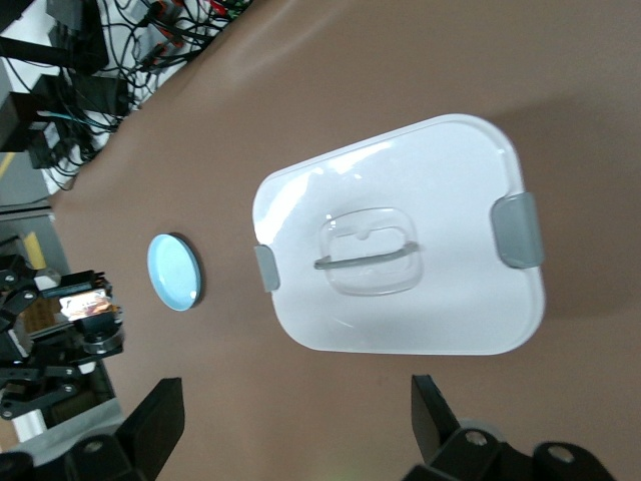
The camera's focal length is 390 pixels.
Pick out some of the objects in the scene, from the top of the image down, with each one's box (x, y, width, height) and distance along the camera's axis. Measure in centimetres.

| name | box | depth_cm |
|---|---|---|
| white plastic storage box | [253, 114, 292, 241] | 39.1 |
| light blue round lid | [147, 234, 54, 77] | 91.2 |

